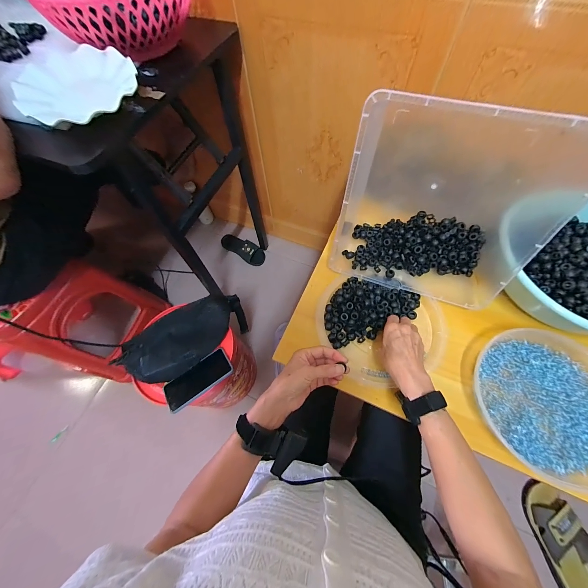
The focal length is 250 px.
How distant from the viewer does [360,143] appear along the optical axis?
14.00 inches

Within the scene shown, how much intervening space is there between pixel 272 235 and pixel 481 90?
2.762 ft

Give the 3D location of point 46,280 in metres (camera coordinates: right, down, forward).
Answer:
(-0.643, -0.036, 0.654)

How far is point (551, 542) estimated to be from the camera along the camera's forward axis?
662 millimetres

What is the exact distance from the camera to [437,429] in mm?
325

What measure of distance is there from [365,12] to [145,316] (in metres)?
0.99

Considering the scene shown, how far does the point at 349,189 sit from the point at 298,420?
17.39 inches

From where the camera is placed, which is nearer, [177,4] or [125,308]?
[177,4]

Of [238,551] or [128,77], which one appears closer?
[238,551]

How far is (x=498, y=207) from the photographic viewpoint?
476mm

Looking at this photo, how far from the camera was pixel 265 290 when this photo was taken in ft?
3.65

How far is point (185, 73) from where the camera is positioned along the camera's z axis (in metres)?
0.56

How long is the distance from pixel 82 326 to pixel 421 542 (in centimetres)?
131.1

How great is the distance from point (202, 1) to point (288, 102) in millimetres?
256

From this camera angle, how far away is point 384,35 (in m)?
0.47

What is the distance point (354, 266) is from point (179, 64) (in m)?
0.58

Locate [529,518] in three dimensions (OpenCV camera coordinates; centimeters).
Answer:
(66.1, 63.0, 70.7)

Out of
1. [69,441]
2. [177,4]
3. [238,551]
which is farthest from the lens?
[69,441]

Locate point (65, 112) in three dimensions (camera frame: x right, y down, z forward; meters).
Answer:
(-0.373, -0.296, 0.410)

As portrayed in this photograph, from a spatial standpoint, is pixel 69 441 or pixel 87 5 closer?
pixel 87 5

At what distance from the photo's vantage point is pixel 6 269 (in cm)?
53.4

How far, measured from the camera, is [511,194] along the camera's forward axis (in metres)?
0.45

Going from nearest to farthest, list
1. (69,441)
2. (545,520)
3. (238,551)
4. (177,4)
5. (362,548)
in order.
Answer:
1. (238,551)
2. (362,548)
3. (177,4)
4. (545,520)
5. (69,441)
